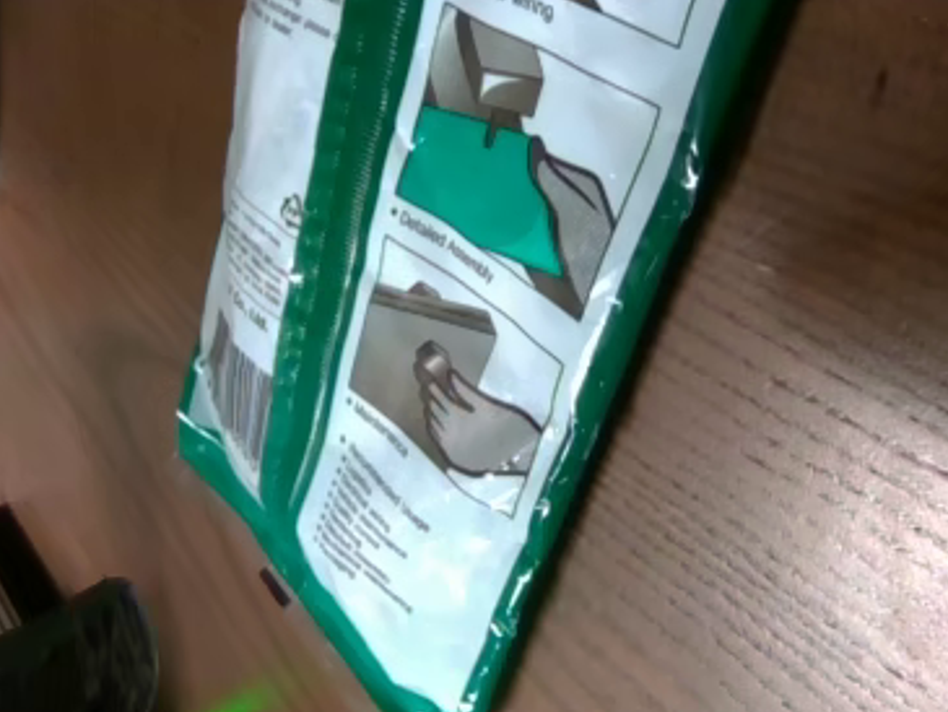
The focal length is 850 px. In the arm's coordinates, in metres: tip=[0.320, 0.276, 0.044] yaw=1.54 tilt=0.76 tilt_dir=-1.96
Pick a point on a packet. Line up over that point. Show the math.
Packet: at (484, 216)
Where the gripper would land: (796, 512)
Offset right in the image ≈ -0.058 m
Offset up in the image ≈ 0.046 m
Image right, in the arm's axes = (cos(yaw), sin(yaw)) = (cos(1.54), sin(1.54)) = (0.031, 1.000)
Image up, in the arm's axes = (-sin(yaw), cos(yaw)) = (-1.000, 0.031)
Move = offset right × image right + offset up × image up = -0.058 × (0.031, 1.000) + 0.046 × (-1.000, 0.031) = (-0.048, -0.057) m
Goal = tip + move = (0.320, 0.276) + (-0.048, -0.057) = (0.272, 0.219) m
Distance to move = √((-0.048)² + (-0.057)²) = 0.075 m
Already lined up (within 0.02 m)? 0.075 ≥ 0.02, so no
